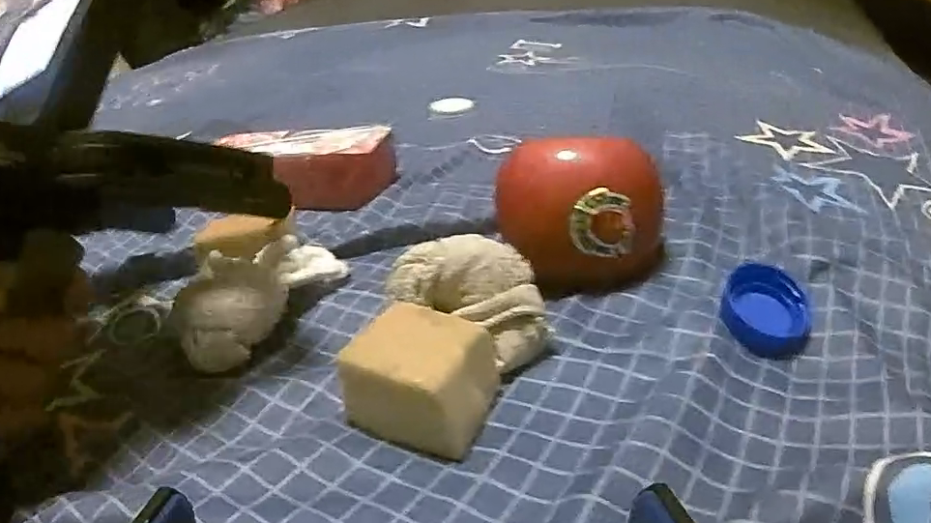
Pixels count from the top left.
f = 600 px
Question: Splitting the picture with one vertical line so the blue cap at (764, 307) and the tan sponge block at (421, 372) land on different sides, which side gets the blue cap at (764, 307): left or right?
1: right
2: left
Answer: 1

Question: From which side of the photo should a sideways-moving cover start so that the tan sponge block at (421, 372) stays visible longer than the blue cap at (764, 307), right or left?
1: left
2: right
Answer: 2

